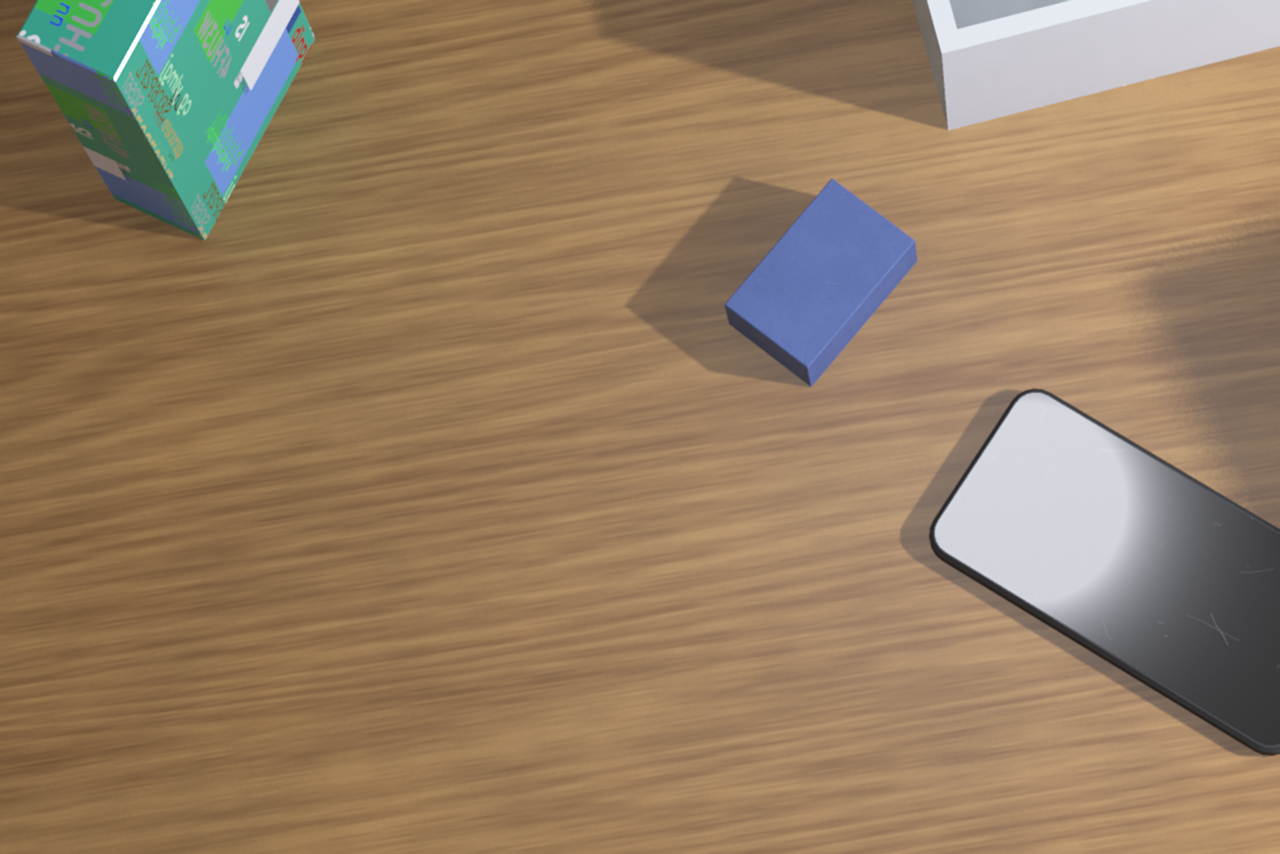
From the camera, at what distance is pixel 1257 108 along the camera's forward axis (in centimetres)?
162.3

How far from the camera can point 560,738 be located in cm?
158.2

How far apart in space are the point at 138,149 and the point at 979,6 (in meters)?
0.303

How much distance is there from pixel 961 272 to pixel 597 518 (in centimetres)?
15.3

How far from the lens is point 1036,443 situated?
5.209ft

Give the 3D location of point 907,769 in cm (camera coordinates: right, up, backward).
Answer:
(9.0, -11.5, -156.8)

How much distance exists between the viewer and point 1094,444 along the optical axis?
1.586m

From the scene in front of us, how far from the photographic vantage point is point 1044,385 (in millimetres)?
1602

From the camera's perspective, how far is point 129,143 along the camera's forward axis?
5.125 feet

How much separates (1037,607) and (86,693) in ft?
1.075

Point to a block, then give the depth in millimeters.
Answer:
(821,282), 1596 millimeters

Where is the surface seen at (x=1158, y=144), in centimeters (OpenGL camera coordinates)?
(18.1, 9.9, -162.3)

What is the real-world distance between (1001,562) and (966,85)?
164 millimetres

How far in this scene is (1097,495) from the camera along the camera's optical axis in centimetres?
158.1

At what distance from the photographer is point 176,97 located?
1.553 m
